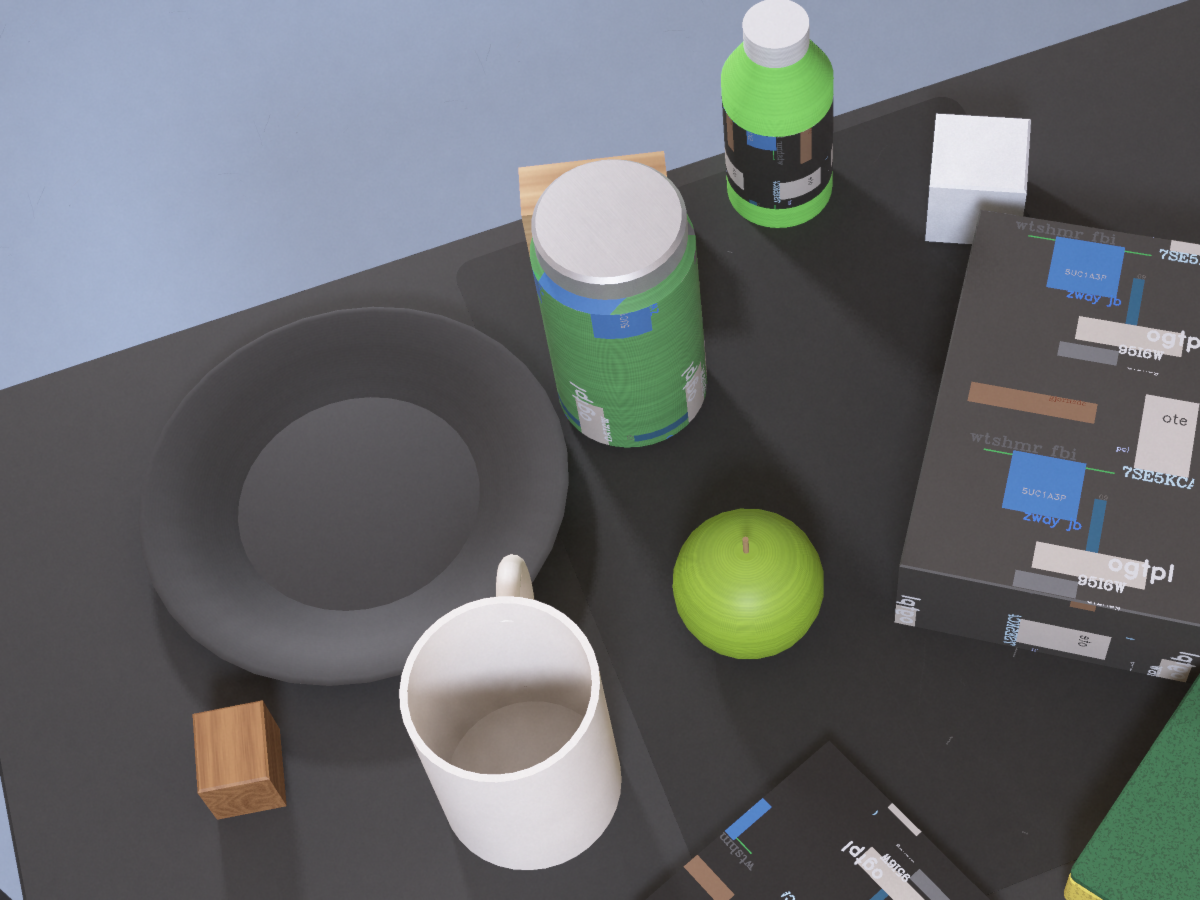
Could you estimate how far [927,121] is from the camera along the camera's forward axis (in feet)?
3.280

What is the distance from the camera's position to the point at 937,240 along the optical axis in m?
0.958

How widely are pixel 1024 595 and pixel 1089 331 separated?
13.2 cm

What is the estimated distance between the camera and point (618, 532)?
0.894 metres

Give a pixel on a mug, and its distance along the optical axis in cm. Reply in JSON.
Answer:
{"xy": [512, 718], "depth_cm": 84.8}

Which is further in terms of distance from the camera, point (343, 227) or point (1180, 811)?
point (343, 227)

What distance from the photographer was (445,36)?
2.216 m

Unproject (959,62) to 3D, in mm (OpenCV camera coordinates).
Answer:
(389, -419, 2127)

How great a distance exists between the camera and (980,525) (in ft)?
2.684

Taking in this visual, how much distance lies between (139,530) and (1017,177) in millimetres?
438

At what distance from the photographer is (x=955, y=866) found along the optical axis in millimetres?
791

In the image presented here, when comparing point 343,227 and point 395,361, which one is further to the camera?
point 343,227

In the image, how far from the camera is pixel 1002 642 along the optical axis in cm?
84.6

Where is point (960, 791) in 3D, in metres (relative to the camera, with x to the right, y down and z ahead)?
(0.150, 0.142, 0.817)

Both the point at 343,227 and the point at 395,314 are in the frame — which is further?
the point at 343,227

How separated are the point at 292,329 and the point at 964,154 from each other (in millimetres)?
331

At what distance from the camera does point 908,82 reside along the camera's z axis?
2.119m

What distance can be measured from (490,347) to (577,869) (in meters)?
0.255
